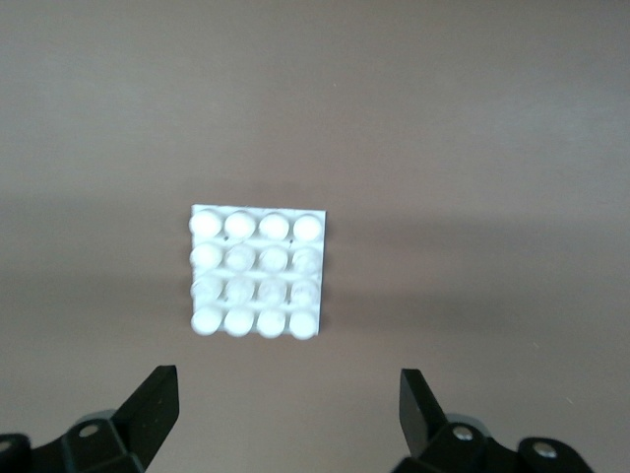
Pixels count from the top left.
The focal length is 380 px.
Q1. Please compute the straight-line distance between the spot at pixel x=590, y=312 and the spot at pixel x=268, y=52. [mm]
A1. Taking depth into account, the spot at pixel x=590, y=312 and the spot at pixel x=268, y=52 are 411 mm apart.

Q2. What's the camera depth reading for the spot at pixel x=590, y=312 (mm)?
A2. By my estimate, the spot at pixel x=590, y=312 is 391 mm from the camera.

Q3. What distance separates the spot at pixel x=444, y=240 from the spot at pixel x=64, y=330 (mm)?
A3. As the crow flies, the spot at pixel x=444, y=240 to the spot at pixel x=64, y=330 is 398 mm.

Q4. What's the range from the camera to the spot at pixel x=444, y=240 (mm)?
A4. From where the picture was taken, the spot at pixel x=444, y=240 is about 376 mm away.

Q5. Give me the depth of the spot at pixel x=234, y=363. [mm]
A5. The camera is separated from the spot at pixel x=234, y=363 by 400 mm.

